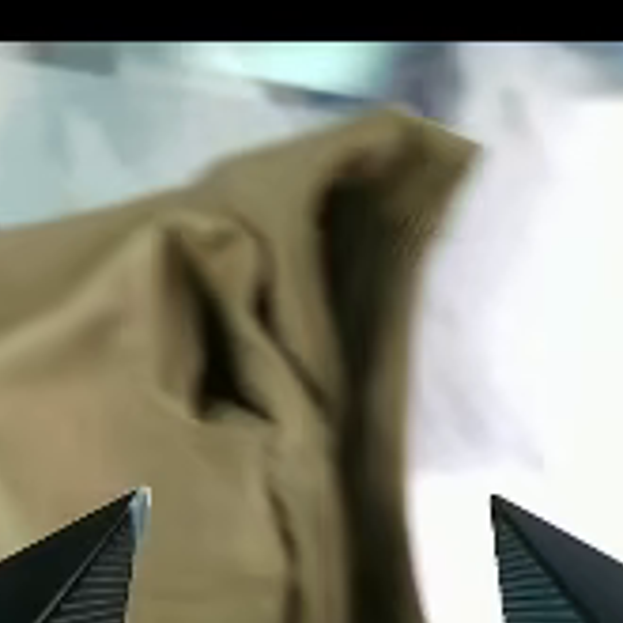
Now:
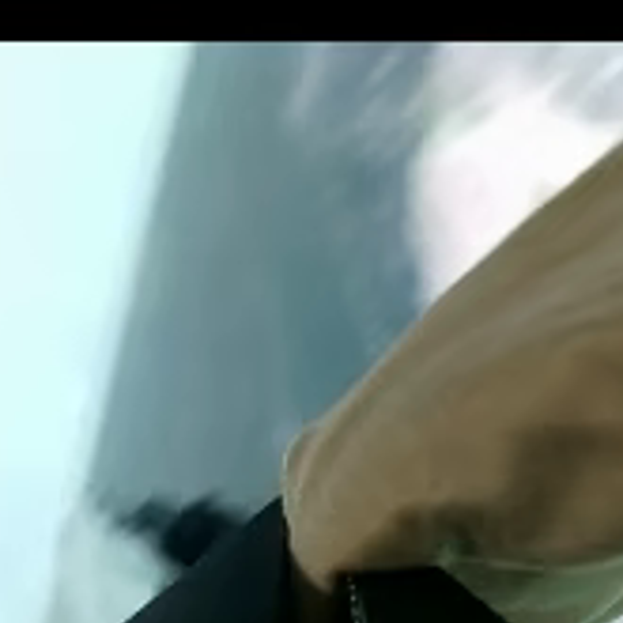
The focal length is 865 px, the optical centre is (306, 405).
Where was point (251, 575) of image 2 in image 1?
on the gripper
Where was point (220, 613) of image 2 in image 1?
on the gripper
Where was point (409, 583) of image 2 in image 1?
on the gripper
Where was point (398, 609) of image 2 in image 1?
on the gripper
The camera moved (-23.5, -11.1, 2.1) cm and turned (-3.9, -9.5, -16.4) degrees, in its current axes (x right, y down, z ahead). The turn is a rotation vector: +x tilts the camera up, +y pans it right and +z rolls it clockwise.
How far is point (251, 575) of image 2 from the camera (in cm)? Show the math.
In image 1: it moves with the camera, so can't triangulate
Estimated depth ≈ 15.2 cm
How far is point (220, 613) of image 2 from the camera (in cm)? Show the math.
In image 1: it moves with the camera, so can't triangulate
Estimated depth ≈ 13.7 cm
